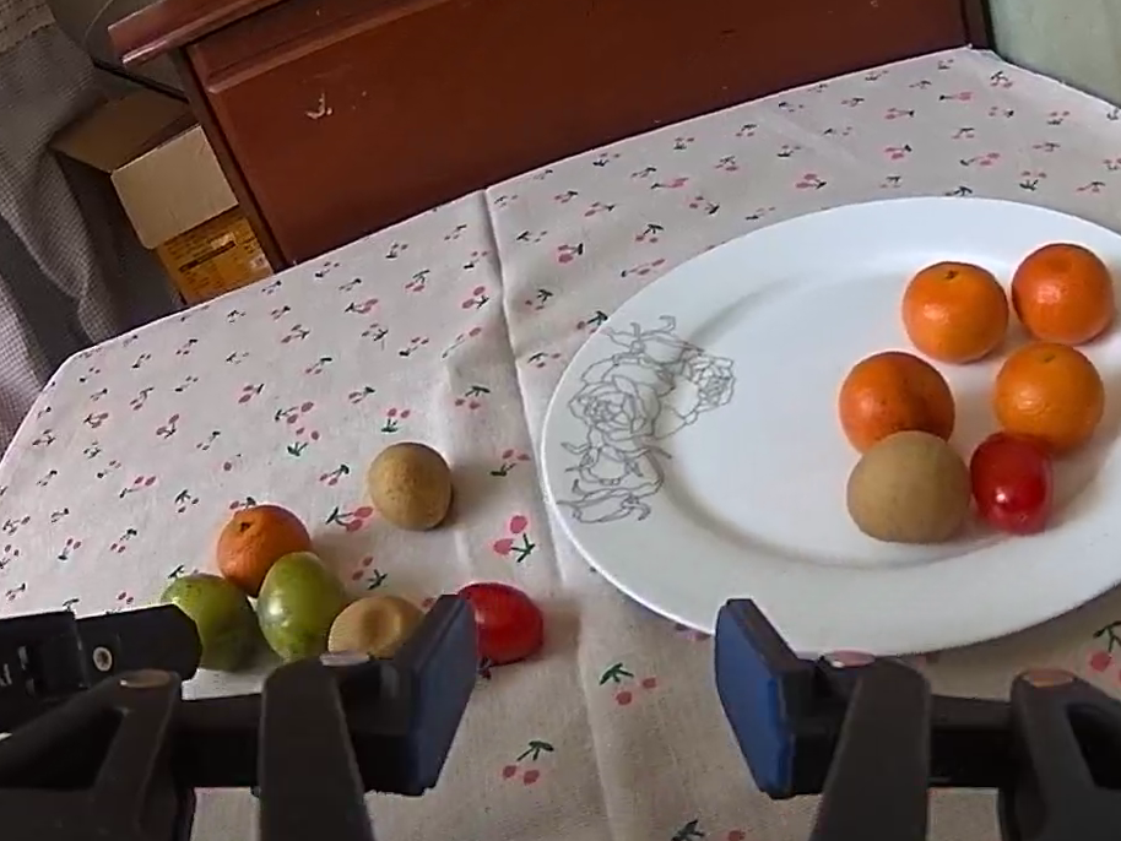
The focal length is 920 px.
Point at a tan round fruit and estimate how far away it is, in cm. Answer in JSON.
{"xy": [911, 484], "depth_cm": 20.2}
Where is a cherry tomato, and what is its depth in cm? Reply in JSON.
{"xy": [1007, 467], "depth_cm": 19.9}
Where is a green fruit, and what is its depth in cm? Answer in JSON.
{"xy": [298, 606], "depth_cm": 24.2}
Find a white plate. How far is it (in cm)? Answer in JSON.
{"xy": [694, 450], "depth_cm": 26.9}
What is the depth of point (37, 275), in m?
0.597
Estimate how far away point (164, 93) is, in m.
0.839
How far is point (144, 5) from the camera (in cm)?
79.7
